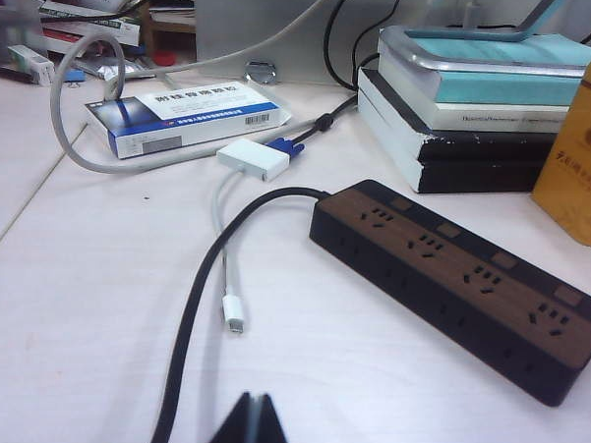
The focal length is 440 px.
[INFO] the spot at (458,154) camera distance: 42 centimeters
